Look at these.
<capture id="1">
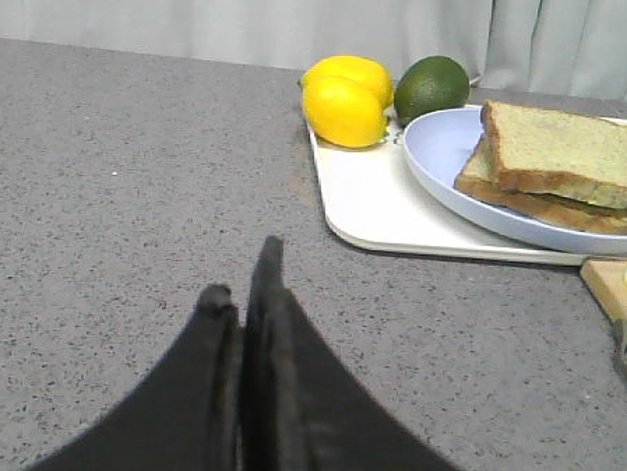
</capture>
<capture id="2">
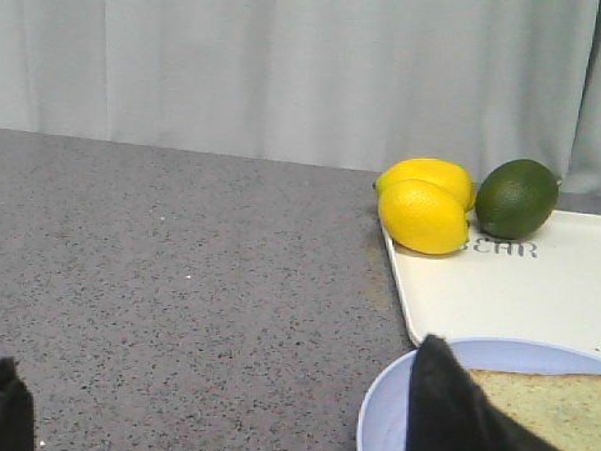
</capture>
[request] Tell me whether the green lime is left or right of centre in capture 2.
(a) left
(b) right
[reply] b
